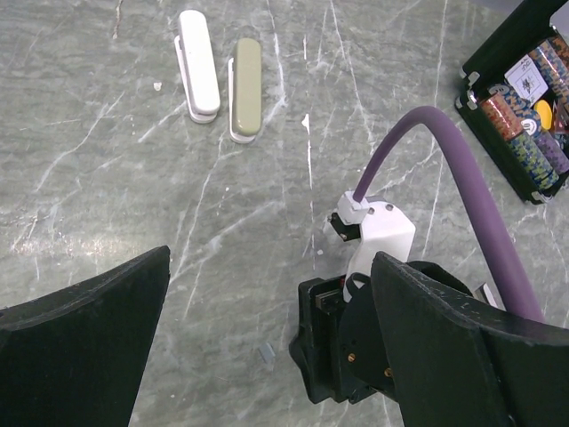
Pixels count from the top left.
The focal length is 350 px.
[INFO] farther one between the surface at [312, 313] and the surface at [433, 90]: the surface at [433, 90]
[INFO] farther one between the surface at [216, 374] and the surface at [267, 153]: the surface at [267, 153]
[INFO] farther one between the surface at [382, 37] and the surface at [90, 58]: the surface at [382, 37]
